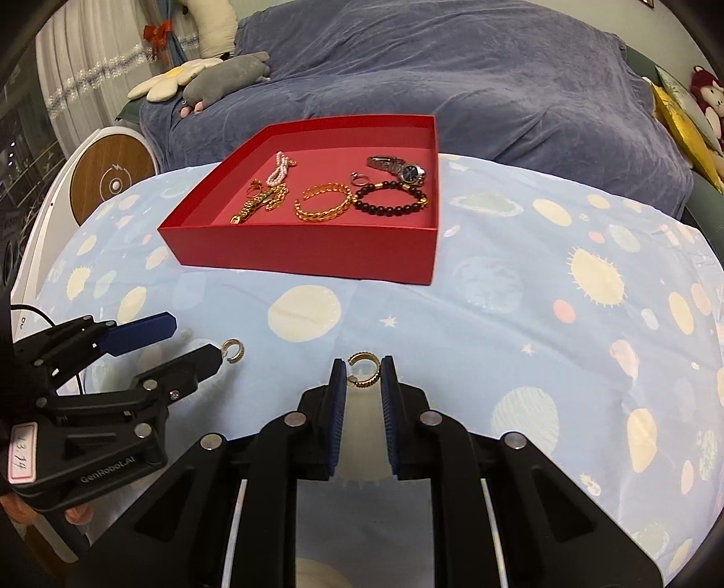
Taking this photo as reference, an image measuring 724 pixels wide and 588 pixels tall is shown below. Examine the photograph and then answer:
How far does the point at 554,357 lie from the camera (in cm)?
14.6

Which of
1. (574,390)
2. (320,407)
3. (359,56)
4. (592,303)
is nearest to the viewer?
(320,407)

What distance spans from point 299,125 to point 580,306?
0.392 meters

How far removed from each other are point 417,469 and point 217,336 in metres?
0.169

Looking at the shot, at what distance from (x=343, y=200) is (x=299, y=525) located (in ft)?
0.880

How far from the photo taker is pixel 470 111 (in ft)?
1.927

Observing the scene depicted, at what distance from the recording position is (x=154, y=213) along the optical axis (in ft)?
1.059

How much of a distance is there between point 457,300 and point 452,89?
73.6cm

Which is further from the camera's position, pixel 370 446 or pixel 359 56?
pixel 359 56

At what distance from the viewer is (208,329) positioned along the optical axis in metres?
0.187

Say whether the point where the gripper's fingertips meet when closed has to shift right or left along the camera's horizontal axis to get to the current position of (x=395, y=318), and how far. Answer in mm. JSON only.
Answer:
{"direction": "right", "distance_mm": 20}

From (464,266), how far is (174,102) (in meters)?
1.376

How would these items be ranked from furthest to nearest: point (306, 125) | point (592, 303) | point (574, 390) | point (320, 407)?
point (306, 125) > point (592, 303) > point (574, 390) > point (320, 407)

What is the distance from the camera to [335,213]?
0.248 m

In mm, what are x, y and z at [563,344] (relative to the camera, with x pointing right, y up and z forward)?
(135, -34, 150)

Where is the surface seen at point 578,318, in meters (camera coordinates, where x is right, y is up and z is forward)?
(0.159, -0.019, 0.159)

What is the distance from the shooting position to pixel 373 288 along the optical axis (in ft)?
0.639

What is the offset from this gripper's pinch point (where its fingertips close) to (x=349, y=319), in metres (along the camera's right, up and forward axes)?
(-0.009, 0.020, 0.052)

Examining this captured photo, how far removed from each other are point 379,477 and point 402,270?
0.420 feet

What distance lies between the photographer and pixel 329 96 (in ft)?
2.226

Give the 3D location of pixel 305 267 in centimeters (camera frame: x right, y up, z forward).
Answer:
(-4.2, 1.9, 20.3)

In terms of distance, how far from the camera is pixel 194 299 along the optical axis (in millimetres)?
207

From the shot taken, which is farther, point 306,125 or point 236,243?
point 306,125

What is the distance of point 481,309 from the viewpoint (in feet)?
0.573

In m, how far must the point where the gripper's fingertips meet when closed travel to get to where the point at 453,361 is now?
0.059

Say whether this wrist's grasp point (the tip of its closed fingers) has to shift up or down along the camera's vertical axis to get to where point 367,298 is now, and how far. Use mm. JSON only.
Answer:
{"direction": "up", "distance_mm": 33}

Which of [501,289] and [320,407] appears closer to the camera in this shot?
[320,407]
